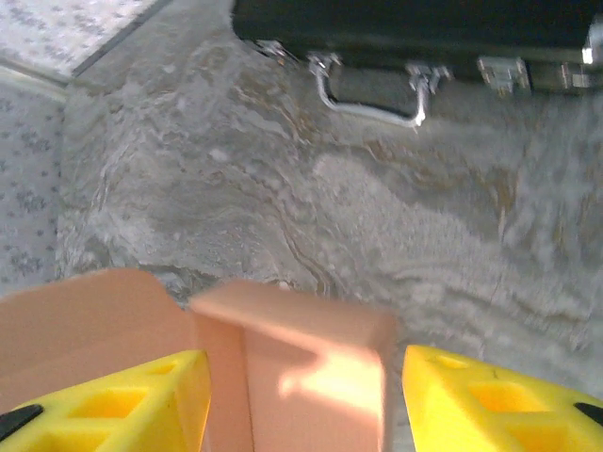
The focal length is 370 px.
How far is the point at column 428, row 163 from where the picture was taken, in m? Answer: 0.275 meters.
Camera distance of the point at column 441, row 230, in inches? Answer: 10.4 inches.
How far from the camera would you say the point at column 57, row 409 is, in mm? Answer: 64 millimeters.
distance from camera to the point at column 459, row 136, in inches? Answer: 10.4 inches.
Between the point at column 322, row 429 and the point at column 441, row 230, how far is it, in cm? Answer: 15.5 centimeters.
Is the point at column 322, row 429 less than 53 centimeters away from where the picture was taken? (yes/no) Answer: Yes.
